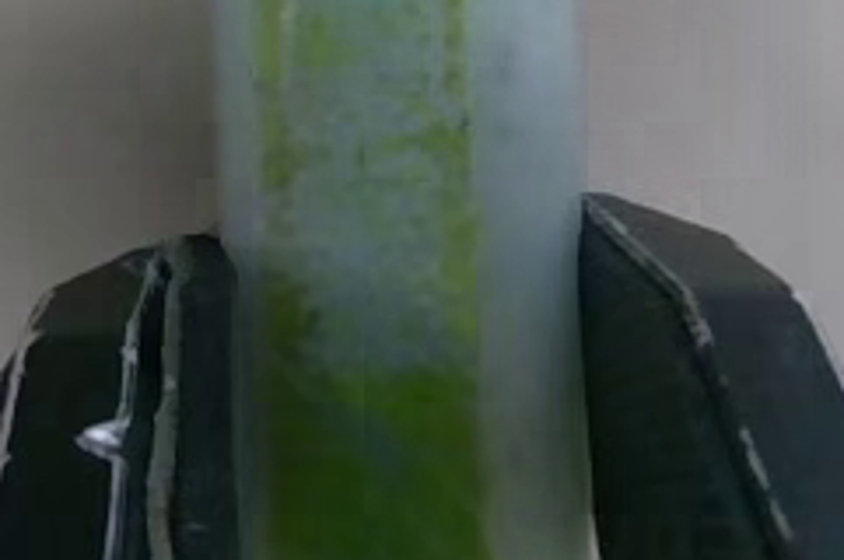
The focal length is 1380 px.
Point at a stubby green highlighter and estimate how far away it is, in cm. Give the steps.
Location: (383, 124)
Edges: (222, 182), (582, 162)
Apparent size = sqrt((582 - 222)^2 + (182 - 162)^2) = 361 px
True size ≈ 2.4 cm
Distance from the camera = focal length * true size / apparent size = 1380 * 2.4 / 361 = 9.2 cm
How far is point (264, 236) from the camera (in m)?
0.091
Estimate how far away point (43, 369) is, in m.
0.072
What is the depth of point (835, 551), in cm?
6.1
